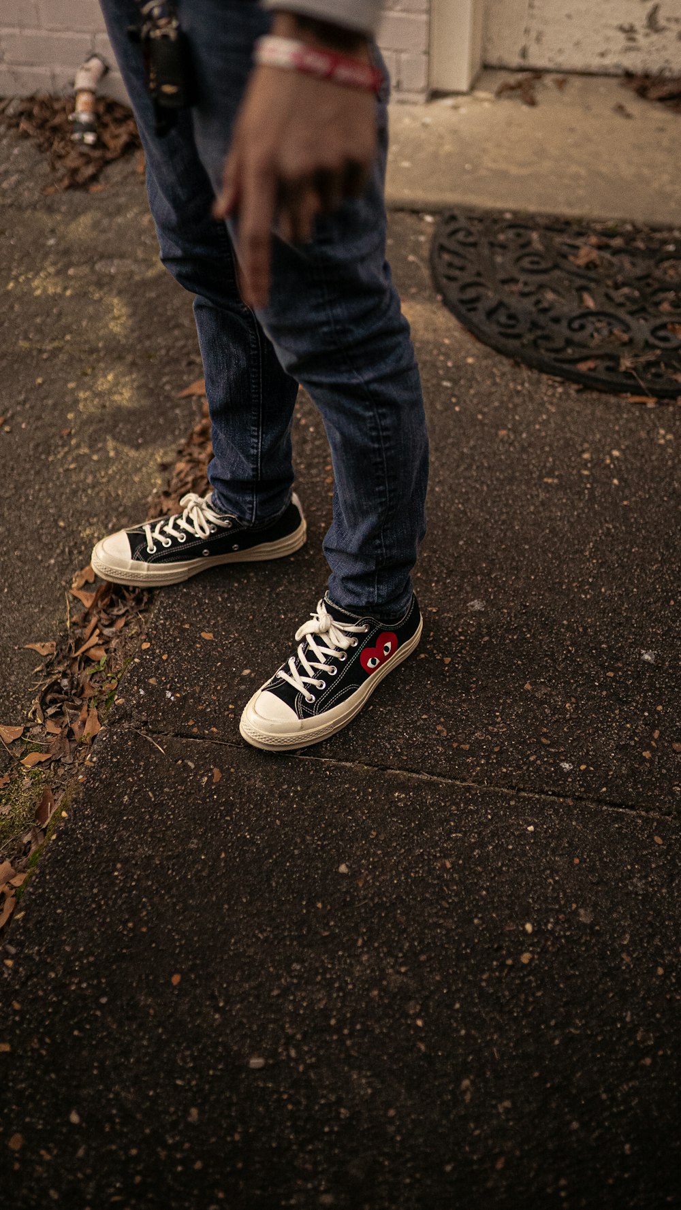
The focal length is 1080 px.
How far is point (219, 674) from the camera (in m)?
1.27
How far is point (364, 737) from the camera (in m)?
1.21
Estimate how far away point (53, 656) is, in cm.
131.5
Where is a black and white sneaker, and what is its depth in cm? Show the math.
Location: (194, 544)
Opposite edges: (92, 561), (306, 527)
Span in the image = √((306 − 92)² + (561 − 527)²) = 217 px
Real span ≈ 27.0 cm
Distance from the camera = focal length × real span ÷ span in the image = 1080 × 27.0 ÷ 217 = 134.4 cm
